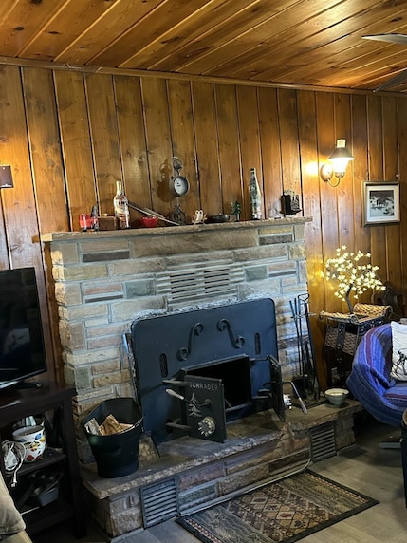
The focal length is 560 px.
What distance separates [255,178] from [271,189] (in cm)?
25

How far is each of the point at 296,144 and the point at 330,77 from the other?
51cm

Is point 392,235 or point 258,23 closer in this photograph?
point 258,23

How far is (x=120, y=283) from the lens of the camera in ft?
10.6

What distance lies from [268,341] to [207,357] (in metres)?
0.50

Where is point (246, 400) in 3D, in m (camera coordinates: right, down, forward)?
(0.28, 0.84, 3.61)

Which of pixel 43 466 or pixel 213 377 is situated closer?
pixel 43 466

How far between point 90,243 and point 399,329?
2.16m

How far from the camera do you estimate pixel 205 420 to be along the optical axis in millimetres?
3210

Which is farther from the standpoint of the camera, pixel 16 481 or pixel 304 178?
pixel 304 178

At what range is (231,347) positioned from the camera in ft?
11.8

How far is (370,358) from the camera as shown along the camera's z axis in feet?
11.7

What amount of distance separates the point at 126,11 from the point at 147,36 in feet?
1.17

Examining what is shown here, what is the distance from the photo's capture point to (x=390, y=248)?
467 cm

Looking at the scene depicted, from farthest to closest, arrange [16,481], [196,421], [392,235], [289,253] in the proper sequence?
1. [392,235]
2. [289,253]
3. [196,421]
4. [16,481]

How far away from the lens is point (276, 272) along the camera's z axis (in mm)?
3854

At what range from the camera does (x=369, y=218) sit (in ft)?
14.8

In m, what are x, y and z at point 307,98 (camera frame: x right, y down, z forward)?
(0.78, -1.28, 4.19)

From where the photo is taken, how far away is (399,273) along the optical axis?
4732mm

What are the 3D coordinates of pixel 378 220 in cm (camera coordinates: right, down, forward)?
(143, -41, 456)

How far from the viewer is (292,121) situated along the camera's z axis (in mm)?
4114

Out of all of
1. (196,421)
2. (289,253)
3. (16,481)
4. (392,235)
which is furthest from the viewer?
(392,235)

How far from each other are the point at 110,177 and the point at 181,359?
1.17m
